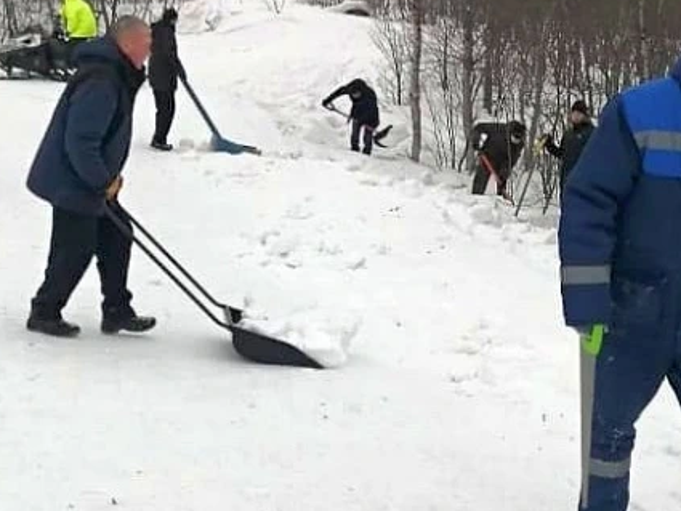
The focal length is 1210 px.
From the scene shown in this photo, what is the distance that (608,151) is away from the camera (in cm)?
369

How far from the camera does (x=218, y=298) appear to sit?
8507mm

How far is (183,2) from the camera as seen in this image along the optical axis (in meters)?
39.7

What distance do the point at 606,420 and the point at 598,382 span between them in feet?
0.40

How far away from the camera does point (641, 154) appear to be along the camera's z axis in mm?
3670

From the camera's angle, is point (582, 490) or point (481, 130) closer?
point (582, 490)

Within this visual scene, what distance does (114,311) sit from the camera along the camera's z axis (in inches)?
274

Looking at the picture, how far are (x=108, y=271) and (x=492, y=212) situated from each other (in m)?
6.05

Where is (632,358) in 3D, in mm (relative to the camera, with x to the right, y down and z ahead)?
(900, 317, 3820)

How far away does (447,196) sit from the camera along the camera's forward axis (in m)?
13.5

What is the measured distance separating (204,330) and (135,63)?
1775 millimetres

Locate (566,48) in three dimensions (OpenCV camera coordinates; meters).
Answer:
(4.59, -4.21, 24.93)

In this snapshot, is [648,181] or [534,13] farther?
[534,13]

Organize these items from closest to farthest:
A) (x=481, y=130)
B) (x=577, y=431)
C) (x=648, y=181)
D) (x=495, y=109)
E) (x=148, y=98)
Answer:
(x=648, y=181) < (x=577, y=431) < (x=481, y=130) < (x=148, y=98) < (x=495, y=109)

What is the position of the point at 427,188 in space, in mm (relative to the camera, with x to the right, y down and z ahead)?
(971, -760, 13722)

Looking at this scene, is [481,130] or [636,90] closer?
[636,90]

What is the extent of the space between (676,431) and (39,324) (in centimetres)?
348

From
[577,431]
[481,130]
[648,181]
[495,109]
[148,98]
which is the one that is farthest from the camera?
[495,109]

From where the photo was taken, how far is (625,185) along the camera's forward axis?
3.69 meters

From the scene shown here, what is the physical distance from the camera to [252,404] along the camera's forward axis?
5.77m

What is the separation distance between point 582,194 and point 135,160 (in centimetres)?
1224

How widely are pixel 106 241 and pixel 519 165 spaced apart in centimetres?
1900

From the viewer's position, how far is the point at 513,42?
1000 inches
